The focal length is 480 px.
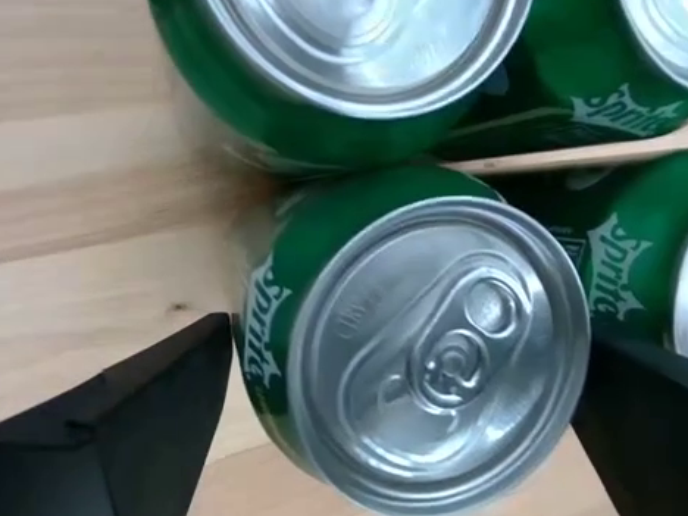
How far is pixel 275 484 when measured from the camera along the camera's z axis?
20.9 cm

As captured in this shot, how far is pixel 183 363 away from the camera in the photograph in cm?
8.0

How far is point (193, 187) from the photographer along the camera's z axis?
186mm

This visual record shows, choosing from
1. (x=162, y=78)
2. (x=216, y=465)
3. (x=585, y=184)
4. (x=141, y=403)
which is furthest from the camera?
(x=216, y=465)

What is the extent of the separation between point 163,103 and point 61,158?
0.139ft

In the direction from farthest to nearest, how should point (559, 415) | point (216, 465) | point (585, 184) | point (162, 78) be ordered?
1. point (216, 465)
2. point (162, 78)
3. point (585, 184)
4. point (559, 415)

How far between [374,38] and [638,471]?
8.3 cm

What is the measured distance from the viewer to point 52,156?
6.77 inches

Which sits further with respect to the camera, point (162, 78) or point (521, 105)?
point (162, 78)

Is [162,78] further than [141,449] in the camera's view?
Yes

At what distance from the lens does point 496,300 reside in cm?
8.4

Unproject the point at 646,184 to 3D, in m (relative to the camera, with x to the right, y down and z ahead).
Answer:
(0.067, -0.016, 0.105)

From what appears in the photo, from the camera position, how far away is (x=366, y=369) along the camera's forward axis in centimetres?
8.0

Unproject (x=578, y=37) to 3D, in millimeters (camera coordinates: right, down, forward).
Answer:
(43, -41, 89)

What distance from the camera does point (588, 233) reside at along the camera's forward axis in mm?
109

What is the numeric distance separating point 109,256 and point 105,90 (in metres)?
0.06

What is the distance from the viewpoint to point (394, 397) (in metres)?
0.08

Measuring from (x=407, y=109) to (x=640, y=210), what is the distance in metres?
0.06

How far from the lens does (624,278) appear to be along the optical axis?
0.330 ft

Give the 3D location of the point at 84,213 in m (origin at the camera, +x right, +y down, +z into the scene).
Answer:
(-0.097, -0.017, 0.177)

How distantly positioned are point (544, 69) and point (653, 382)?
2.42 inches

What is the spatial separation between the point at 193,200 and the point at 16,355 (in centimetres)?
8.7

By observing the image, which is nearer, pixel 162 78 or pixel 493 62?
pixel 493 62
